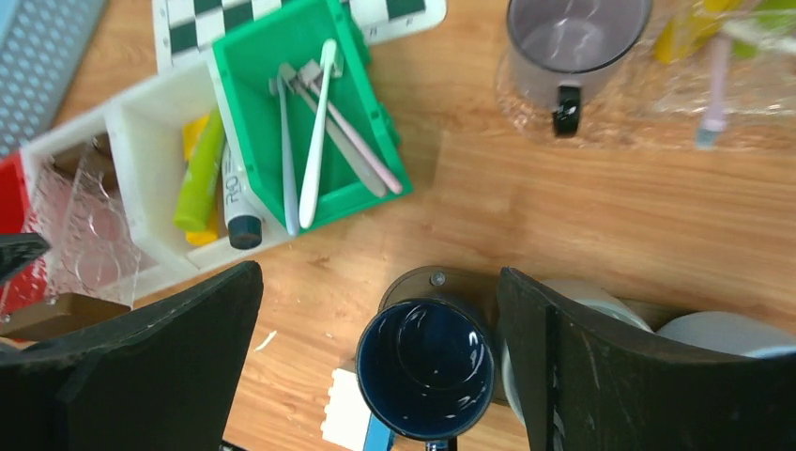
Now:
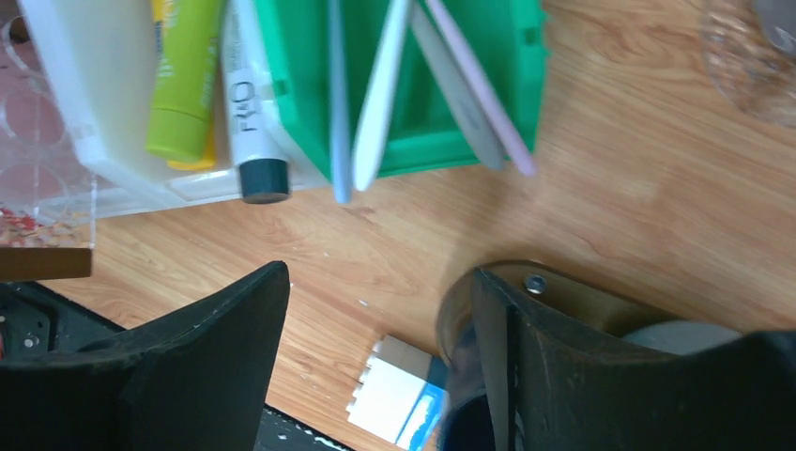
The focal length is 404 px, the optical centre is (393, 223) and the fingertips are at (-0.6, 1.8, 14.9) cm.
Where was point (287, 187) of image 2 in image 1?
[260, 234]
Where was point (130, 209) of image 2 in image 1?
[161, 284]
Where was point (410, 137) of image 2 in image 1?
[334, 191]
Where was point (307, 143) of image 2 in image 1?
[269, 200]
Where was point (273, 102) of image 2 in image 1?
[246, 179]
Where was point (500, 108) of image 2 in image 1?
[376, 158]
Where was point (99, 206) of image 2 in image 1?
[139, 283]
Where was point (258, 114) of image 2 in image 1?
[240, 191]
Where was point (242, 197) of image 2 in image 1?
[231, 246]
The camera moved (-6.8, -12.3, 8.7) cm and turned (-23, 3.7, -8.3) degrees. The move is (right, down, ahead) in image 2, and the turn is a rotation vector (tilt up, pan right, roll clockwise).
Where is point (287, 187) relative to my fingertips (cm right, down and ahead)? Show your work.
Same point in image 1: (260, 234)
Lens distortion: small
Without the rotation = (260, 234) rotated by (23, -3.7, 8.3) degrees = (230, 38)
Shift in y = 38 - 187 = -149 px
Pixels from centre = 38 - 223 = -185 px
Depth = (focal length * move down - pixels from centre * move ahead) / shift = (404 * (-12.3) - (-185) * 8.7) / (-149) = (-4969.2 - (-1609.5)) / (-149) = -3359.7 / (-149) = 22.5 cm
Right of the camera = (x - centre x) * depth / focal length = (287 - 393) * 22.5 / 404 = -5.9 cm
Down from the camera = (y - centre y) * depth / focal length = (187 - 223) * 22.5 / 404 = -2.0 cm
From the fingertips = (right, down, depth) - fingertips = (-5.9, -2.0, 22.5) - (-0.6, 1.8, 14.9) = (-5.3, -3.8, 7.6) cm
Would closing now pinch that exact spot? no
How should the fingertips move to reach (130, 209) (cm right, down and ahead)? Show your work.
Same point in image 1: (161, 284)
Lens distortion: small
Without the rotation = (161, 284) rotated by (23, -3.7, 8.3) degrees = (120, 79)
Shift in y = 79 - 209 = -130 px
Pixels from centre = 79 - 223 = -144 px
Depth = (focal length * move down - pixels from centre * move ahead) / shift = (404 * (-12.3) - (-144) * 8.7) / (-130) = (-4969.2 - (-1252.8)) / (-130) = -3716.4 / (-130) = 28.6 cm
Right of the camera: about -18.8 cm
Down from the camera: about -1.0 cm
From the fingertips = (right, down, depth) - fingertips = (-18.8, -1.0, 28.6) - (-0.6, 1.8, 14.9) = (-18.2, -2.8, 13.7) cm
Would closing now pinch that exact spot? no
